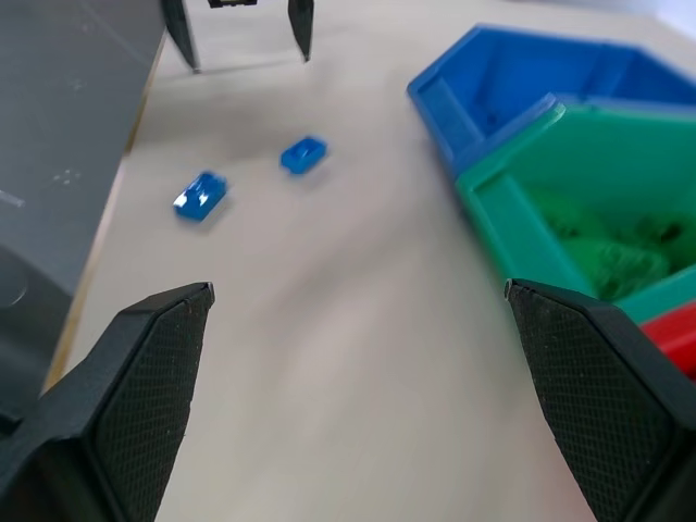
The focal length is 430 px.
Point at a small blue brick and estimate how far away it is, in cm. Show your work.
Position in the image: (199, 198)
Endpoints: (183, 217), (218, 176)
Size in the image = sqrt((218 - 183)**2 + (217 - 176)**2) = 54 px
Real size ~ 3.0 cm
Distance from the camera = focal length * real size / size in the image = 430 * 3.0 / 54 = 23.9 cm
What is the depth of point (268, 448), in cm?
15.7
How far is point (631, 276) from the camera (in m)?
0.208
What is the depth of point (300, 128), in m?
0.314
